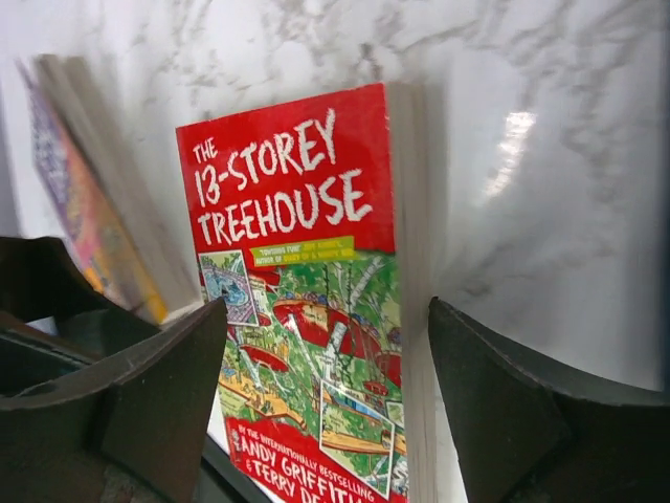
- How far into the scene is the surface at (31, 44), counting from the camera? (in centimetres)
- Close to 33.4 centimeters.
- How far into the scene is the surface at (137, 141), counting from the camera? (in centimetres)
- Close to 26.2 centimeters.
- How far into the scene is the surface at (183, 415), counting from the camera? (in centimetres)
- Close to 10.5 centimeters.
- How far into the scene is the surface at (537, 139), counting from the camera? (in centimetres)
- Close to 11.8 centimeters.
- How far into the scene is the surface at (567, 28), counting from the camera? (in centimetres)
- Close to 10.8 centimeters.
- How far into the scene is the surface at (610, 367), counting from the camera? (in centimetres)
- Close to 12.0 centimeters.
